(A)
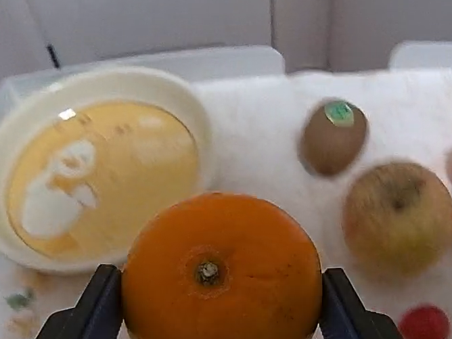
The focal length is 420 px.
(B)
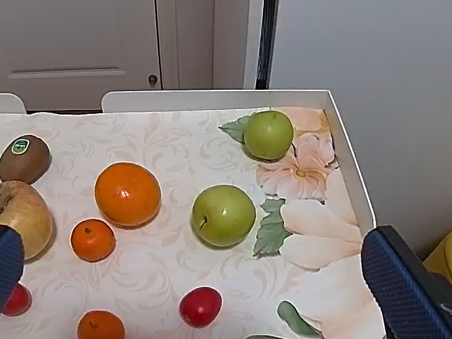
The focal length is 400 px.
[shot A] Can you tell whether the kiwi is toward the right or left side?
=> right
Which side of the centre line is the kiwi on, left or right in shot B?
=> left
